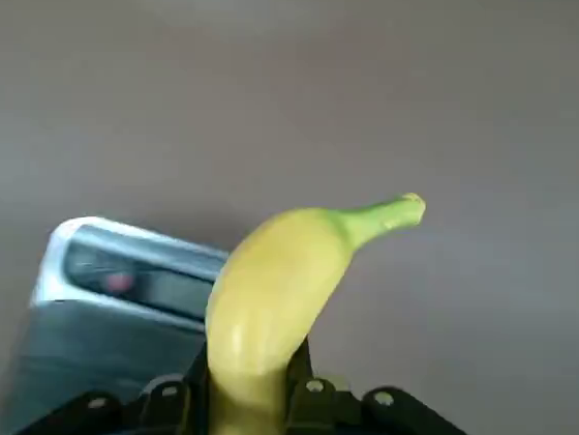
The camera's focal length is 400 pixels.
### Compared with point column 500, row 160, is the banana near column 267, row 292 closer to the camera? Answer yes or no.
Yes.

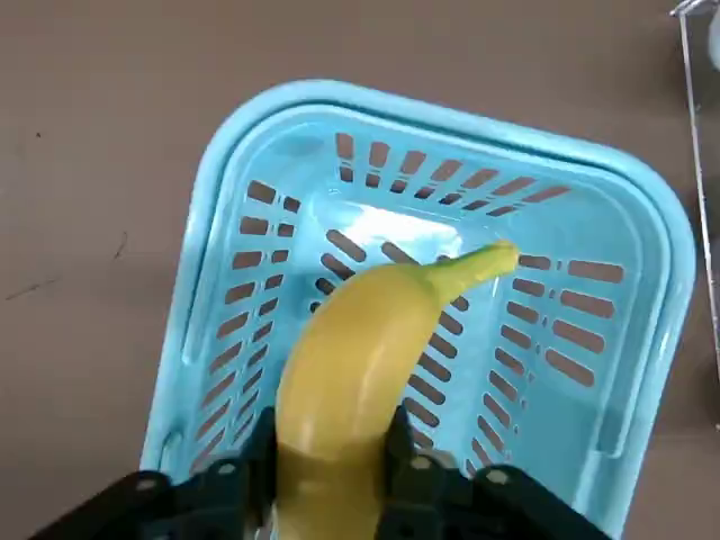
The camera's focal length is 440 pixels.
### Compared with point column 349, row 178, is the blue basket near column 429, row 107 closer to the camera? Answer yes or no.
Yes.

